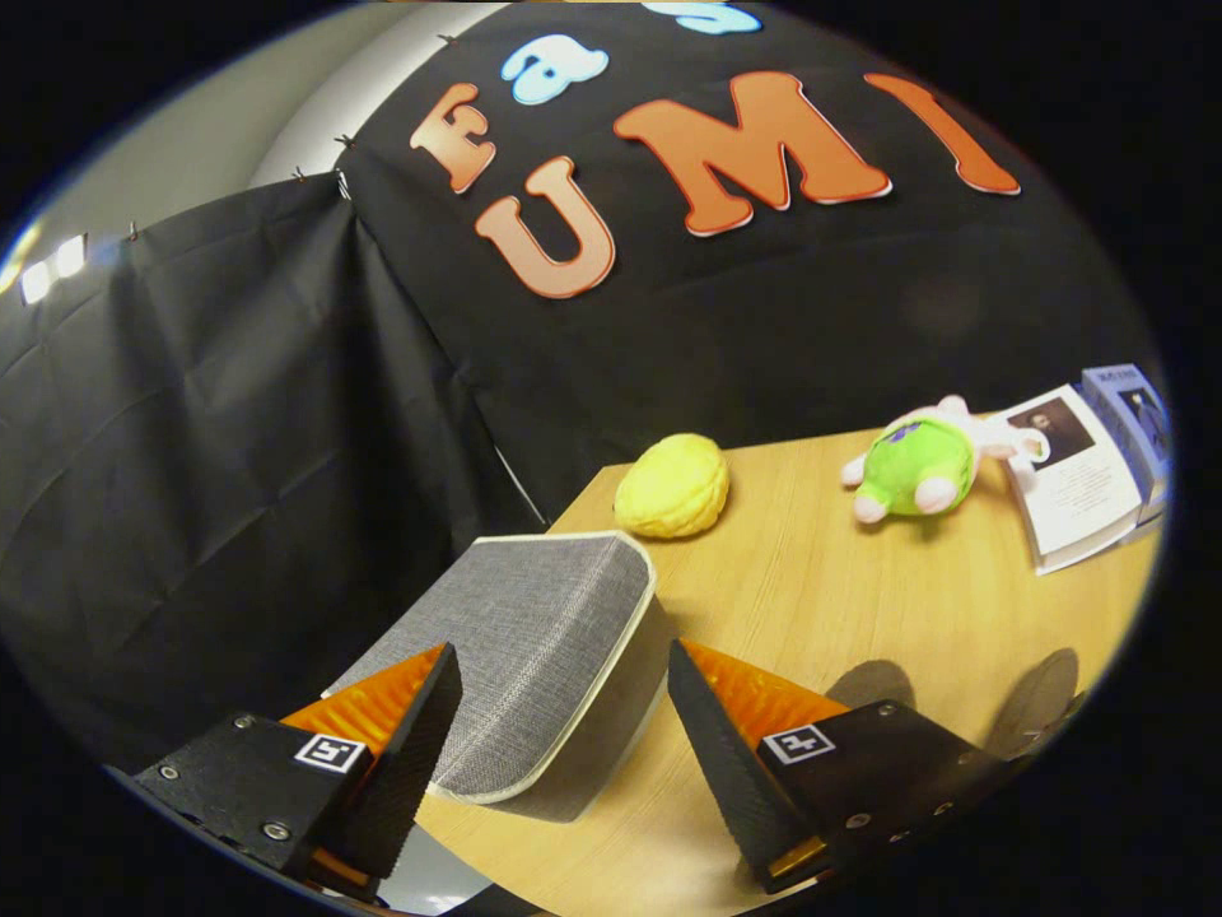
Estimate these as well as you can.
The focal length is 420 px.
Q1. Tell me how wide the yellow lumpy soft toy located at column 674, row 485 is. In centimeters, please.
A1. 15.5 cm.

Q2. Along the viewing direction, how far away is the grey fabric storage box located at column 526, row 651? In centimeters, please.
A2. 26.3 cm.

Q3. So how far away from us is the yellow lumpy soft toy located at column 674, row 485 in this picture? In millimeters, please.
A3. 519 mm.

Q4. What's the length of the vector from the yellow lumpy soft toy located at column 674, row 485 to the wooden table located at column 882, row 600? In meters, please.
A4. 0.303 m.

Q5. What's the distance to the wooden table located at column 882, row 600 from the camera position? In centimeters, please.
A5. 29.7 cm.

